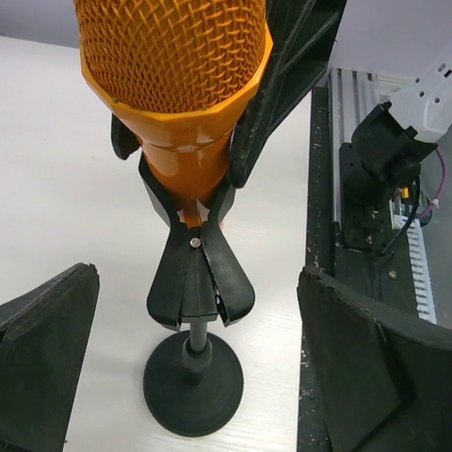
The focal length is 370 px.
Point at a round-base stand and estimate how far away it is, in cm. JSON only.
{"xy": [190, 410], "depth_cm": 38.3}
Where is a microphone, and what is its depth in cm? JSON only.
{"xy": [176, 66], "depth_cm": 8.1}
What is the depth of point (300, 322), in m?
0.453
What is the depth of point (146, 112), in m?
0.090
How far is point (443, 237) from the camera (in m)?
0.528
